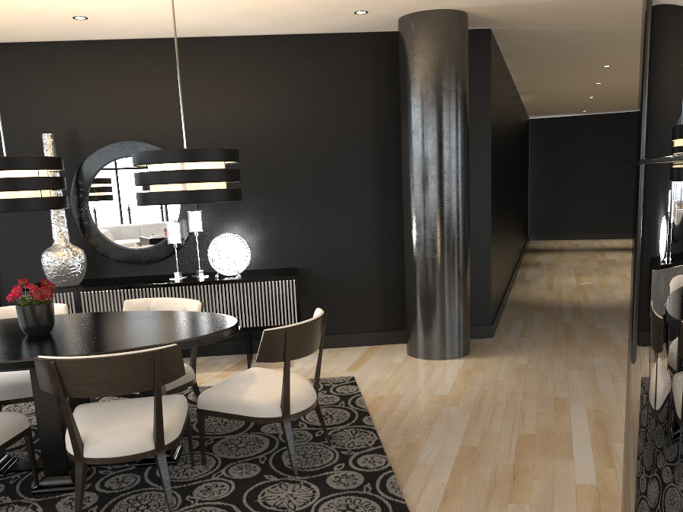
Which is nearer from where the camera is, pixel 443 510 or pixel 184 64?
pixel 443 510

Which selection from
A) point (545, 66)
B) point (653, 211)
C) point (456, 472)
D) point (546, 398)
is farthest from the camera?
point (545, 66)

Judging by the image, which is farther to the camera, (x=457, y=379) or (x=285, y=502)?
(x=457, y=379)

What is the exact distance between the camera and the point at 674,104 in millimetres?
778

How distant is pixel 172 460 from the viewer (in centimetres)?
358

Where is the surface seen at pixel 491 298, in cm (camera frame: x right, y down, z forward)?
(140, 40, 627)

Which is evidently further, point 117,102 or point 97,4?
point 117,102

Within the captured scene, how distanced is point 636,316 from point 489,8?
4.90 metres

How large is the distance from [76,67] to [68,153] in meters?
0.70

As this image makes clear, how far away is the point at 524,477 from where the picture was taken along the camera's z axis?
3.27 meters

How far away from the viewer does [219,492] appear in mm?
3206

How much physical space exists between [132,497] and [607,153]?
14.2 m

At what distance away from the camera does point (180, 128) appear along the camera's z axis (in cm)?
587

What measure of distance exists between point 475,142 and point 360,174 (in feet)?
3.49

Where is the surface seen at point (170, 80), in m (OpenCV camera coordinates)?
(-1.44, -1.46, 5.83)

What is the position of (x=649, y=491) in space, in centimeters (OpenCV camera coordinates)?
(40, 30, 84)

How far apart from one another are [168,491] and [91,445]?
1.32 ft

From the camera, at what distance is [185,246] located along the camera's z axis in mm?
5964

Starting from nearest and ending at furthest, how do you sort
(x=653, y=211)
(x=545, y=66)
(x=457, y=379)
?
1. (x=653, y=211)
2. (x=457, y=379)
3. (x=545, y=66)

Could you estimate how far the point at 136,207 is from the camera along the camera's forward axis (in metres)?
5.88

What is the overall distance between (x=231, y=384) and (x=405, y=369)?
2096 millimetres

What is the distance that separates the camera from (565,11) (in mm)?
5538

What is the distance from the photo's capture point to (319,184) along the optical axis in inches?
237
